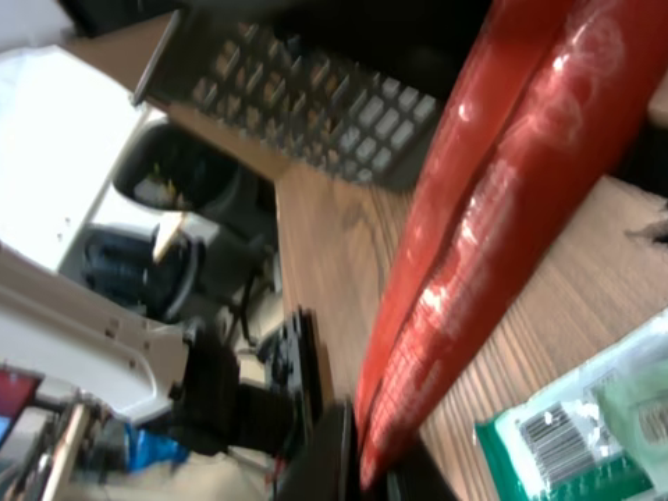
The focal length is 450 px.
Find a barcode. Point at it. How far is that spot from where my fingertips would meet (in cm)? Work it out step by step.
Where the fingertips would meet: at (366, 415), depth ≈ 9.5 cm
Barcode: at (549, 432), depth ≈ 26.0 cm
Forward = object depth - fingertip depth = 26.0 - 9.5 = 16.5 cm
Right of the fingertips ≈ 10.6 cm
Down from the fingertips ≈ 7.1 cm
Straight-line distance = √(forward² + right² + down²) = √(16.5² + 10.6² + 7.1²) = 20.9 cm
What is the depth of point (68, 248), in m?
2.620
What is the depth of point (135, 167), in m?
1.417
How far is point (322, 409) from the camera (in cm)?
46.3
